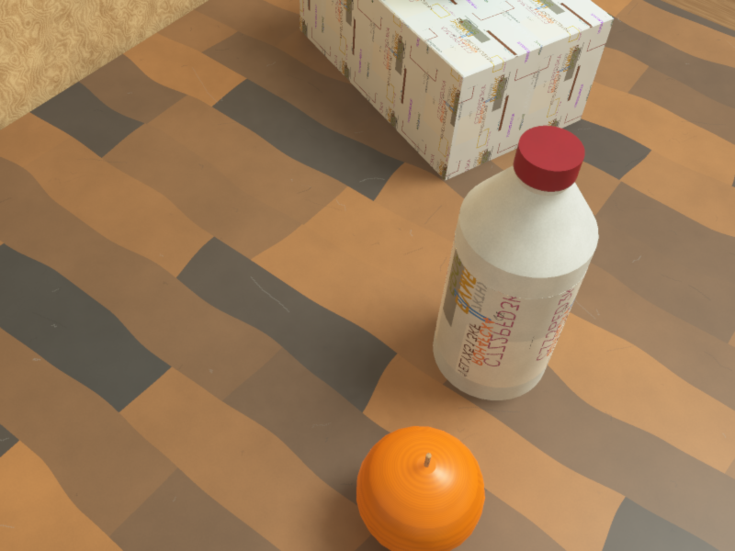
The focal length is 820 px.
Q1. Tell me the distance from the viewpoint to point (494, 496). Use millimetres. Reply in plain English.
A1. In camera coordinates, point (494, 496) has a depth of 443 mm.

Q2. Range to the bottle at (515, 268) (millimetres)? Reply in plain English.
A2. The distance between the lens and the bottle at (515, 268) is 388 mm.

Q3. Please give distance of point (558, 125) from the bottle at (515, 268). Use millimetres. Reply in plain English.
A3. Point (558, 125) and the bottle at (515, 268) sit about 272 mm from each other.

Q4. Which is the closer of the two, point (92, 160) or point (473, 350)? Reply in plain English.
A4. In this photo, of point (92, 160) and point (473, 350), the one closer to the camera is point (473, 350).

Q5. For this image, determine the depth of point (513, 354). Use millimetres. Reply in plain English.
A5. Point (513, 354) has a depth from the camera of 440 mm.

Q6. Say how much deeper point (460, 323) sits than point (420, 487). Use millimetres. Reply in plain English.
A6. Relative to the camera, point (460, 323) is deeper than point (420, 487) by 59 mm.

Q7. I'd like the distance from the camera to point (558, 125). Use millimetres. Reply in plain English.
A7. Point (558, 125) lies at roughly 624 mm from the camera.

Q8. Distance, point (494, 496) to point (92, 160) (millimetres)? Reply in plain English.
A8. In the real scene, point (494, 496) and point (92, 160) are separated by 362 mm, point to point.

